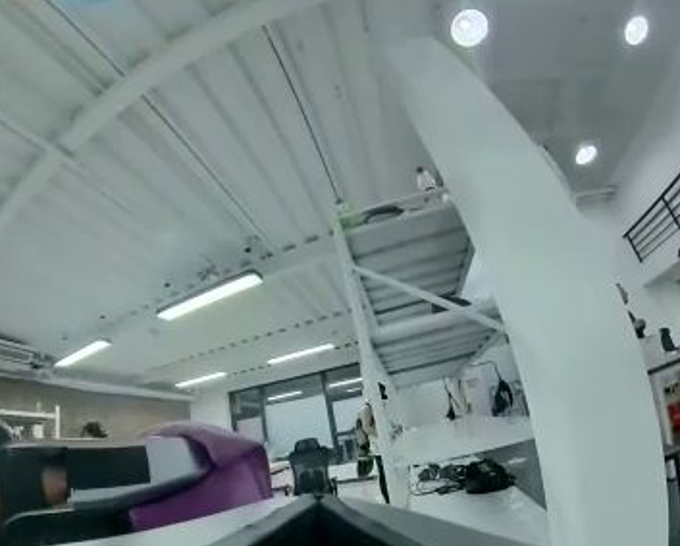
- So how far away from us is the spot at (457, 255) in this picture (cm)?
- About 143.5 centimeters.
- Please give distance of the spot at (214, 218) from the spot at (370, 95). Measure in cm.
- About 142.3 centimeters.
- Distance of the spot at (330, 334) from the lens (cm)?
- About 461.0 centimeters.
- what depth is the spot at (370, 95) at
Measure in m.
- About 1.685 meters.
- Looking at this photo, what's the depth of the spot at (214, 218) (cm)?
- About 225.3 centimeters.
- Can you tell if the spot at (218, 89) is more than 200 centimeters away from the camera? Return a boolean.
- False
